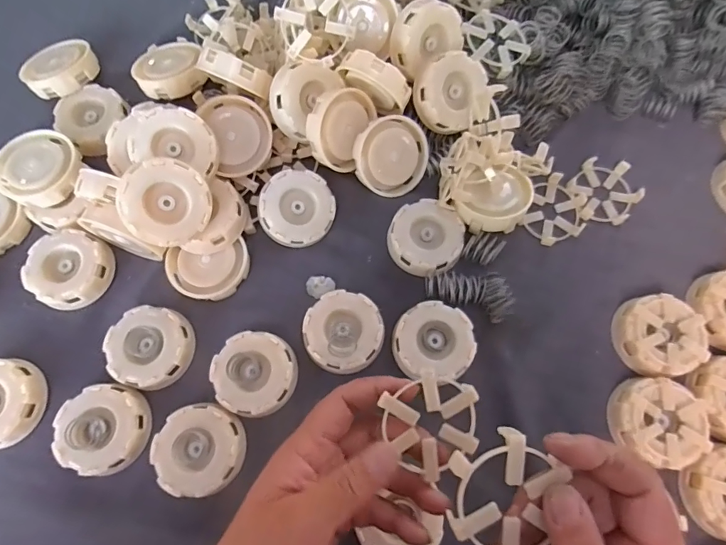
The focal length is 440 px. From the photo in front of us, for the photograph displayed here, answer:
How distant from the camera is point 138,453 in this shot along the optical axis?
346 millimetres

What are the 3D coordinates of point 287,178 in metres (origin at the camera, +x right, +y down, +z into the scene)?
(-0.064, -0.081, 0.377)

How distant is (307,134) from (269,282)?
0.430 ft

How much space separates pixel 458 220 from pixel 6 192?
0.385 m

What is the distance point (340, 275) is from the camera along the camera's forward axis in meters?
0.391

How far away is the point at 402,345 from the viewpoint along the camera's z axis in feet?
1.165

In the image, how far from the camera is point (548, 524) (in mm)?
211

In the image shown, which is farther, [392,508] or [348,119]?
[348,119]

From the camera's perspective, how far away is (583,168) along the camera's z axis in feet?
1.376

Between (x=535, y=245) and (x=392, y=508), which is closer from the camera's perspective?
(x=392, y=508)

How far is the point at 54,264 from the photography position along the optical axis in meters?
0.372

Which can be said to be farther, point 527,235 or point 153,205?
point 527,235

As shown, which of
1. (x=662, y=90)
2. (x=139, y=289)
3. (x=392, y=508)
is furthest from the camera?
(x=662, y=90)

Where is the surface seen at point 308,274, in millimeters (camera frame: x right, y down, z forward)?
(-48, 1, 391)

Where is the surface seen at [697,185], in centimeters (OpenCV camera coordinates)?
(31.9, -8.3, 41.9)

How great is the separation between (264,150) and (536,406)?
30.9cm

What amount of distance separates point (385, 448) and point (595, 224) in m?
0.302

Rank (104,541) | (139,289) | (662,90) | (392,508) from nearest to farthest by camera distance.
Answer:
(392,508), (104,541), (139,289), (662,90)

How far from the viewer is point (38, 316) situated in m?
0.371

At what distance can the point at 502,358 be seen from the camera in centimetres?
36.5

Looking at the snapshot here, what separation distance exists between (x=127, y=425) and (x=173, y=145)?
0.724 ft

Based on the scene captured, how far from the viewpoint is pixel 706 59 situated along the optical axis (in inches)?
17.07

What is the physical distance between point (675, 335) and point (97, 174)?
0.477 metres
